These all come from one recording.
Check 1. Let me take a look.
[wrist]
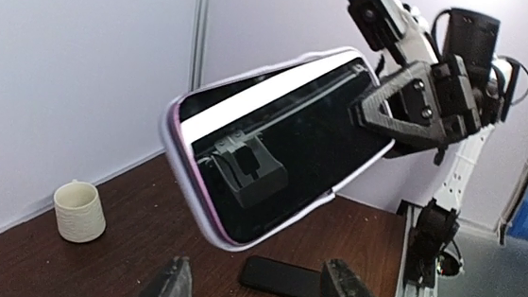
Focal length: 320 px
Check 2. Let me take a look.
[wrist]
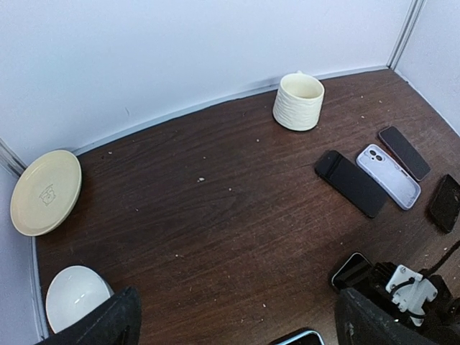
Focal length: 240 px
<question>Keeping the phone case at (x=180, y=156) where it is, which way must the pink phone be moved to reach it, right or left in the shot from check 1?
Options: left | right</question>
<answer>left</answer>
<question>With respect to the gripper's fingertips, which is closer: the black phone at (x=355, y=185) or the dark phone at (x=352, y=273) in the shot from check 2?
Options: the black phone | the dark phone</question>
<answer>the dark phone</answer>
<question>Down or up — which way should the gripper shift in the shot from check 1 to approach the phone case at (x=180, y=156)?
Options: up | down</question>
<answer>up</answer>
